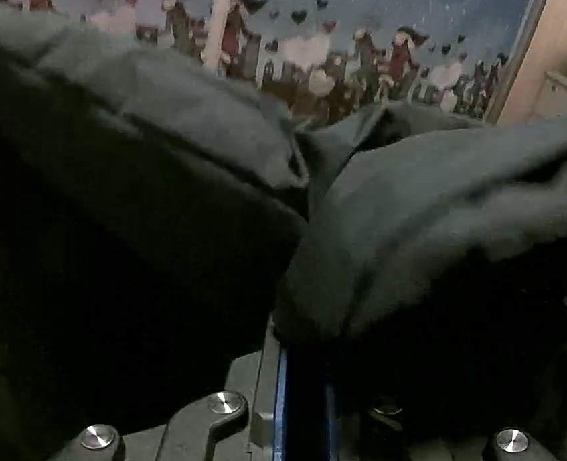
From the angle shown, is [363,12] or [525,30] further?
[525,30]

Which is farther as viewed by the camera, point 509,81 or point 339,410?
point 509,81

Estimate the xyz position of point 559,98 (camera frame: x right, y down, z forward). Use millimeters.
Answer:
(795, -377, 943)

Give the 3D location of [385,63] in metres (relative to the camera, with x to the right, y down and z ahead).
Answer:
(0.216, -0.355, 0.808)

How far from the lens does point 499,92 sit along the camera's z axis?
39.94 inches

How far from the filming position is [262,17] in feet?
2.242

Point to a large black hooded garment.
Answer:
[137, 194]

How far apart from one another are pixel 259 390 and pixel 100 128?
0.295 feet

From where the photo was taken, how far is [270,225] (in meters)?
0.129

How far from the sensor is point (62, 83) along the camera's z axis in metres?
0.111

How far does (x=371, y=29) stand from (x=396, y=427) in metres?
0.824

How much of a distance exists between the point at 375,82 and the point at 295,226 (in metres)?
0.795

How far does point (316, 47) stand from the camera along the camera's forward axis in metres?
0.749

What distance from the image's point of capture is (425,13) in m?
0.747

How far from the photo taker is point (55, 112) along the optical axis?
114 millimetres

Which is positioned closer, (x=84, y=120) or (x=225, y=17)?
(x=84, y=120)

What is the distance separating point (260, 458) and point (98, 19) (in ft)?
2.525

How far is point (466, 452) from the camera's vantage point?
65 millimetres
